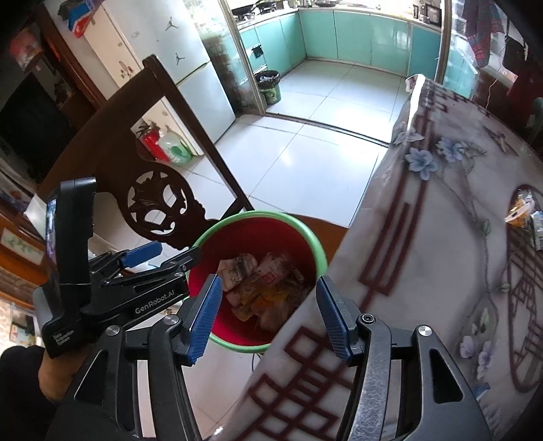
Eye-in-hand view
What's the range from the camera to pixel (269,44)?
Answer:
approximately 147.9 cm
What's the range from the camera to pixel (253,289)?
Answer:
approximately 43.5 cm
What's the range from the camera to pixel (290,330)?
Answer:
approximately 21.3 cm
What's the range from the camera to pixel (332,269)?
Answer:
approximately 23.6 cm
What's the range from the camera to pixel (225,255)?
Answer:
approximately 43.1 cm
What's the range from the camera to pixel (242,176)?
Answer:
approximately 132.4 cm
